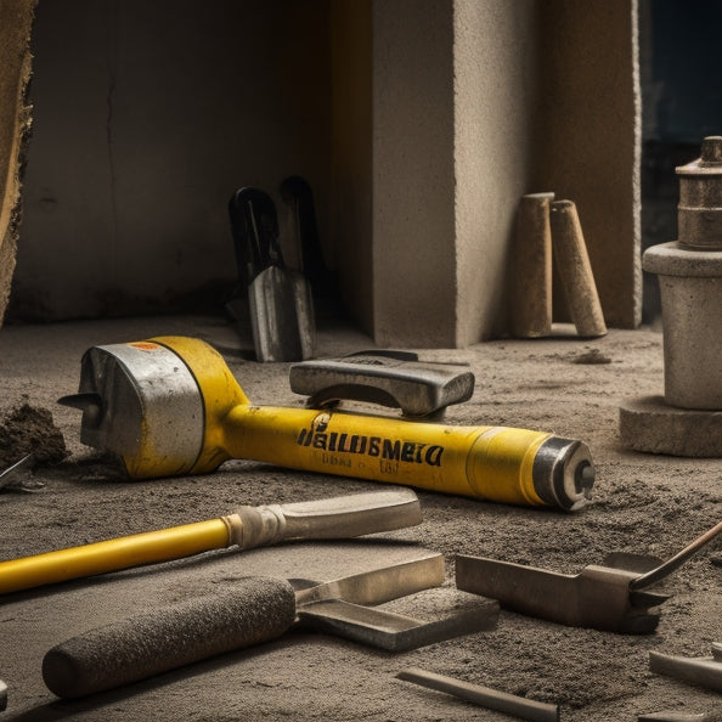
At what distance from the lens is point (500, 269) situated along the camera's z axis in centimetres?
547

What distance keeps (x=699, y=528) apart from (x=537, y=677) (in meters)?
0.89

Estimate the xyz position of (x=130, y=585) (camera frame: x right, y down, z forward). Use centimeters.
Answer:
(-41, 40, 240)

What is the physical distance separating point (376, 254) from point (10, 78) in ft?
6.64

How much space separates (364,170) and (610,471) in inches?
96.8

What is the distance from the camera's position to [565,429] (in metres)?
3.71

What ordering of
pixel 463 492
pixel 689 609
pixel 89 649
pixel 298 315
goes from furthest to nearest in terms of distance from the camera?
pixel 298 315, pixel 463 492, pixel 689 609, pixel 89 649

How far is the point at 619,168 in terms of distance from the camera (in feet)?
18.2

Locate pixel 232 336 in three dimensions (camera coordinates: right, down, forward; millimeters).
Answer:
(-508, -99, 5416)

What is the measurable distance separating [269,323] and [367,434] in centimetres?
200

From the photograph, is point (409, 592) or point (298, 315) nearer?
point (409, 592)

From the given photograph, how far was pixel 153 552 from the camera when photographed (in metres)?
2.45

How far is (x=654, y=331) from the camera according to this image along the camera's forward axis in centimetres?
557

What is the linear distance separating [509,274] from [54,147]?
1.99 m

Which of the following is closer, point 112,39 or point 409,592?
point 409,592

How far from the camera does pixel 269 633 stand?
205cm

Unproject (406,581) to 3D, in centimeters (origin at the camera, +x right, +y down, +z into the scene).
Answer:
(8, 38, 233)

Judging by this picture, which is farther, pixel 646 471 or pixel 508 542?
pixel 646 471

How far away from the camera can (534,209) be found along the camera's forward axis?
5.42 metres

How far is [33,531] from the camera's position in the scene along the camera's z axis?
9.00ft

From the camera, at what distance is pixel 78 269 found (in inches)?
232

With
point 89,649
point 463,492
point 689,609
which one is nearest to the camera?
point 89,649

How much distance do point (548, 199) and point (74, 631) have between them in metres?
3.64
